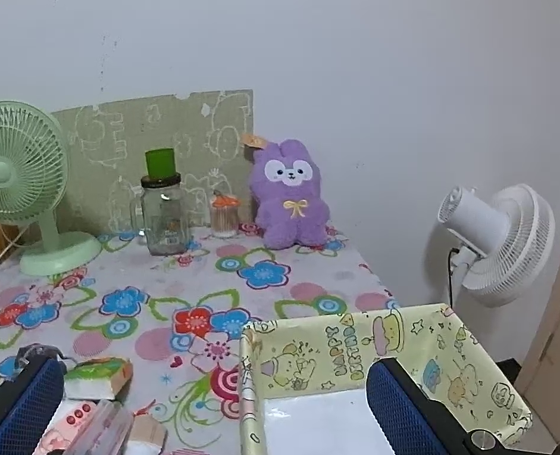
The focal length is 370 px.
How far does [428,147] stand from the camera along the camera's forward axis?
2.679ft

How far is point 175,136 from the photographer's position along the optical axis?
0.71 metres

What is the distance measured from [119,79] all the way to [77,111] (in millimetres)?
110

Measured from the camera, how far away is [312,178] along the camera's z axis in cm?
69.0

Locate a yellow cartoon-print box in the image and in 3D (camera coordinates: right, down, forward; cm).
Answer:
(321, 435), at (4.3, 17.9, 28.4)

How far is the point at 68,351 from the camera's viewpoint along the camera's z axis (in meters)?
0.38

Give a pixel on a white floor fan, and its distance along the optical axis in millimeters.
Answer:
(495, 245), 707 millimeters

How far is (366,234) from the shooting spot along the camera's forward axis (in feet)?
2.83

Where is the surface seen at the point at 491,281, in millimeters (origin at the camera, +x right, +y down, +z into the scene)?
(458, 102, 685)

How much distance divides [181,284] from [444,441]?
511 millimetres

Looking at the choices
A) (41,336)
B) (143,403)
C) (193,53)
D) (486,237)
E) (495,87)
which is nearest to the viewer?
(143,403)

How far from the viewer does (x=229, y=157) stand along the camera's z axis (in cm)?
74.6

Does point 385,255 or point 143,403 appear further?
point 385,255

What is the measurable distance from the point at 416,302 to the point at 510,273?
0.36m

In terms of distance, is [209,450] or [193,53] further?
[193,53]

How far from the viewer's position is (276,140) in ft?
2.46

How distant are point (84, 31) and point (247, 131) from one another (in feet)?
1.32

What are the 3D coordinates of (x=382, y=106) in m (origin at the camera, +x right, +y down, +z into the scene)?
(0.233, -0.266, 0.765)

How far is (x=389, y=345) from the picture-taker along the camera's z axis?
1.032ft
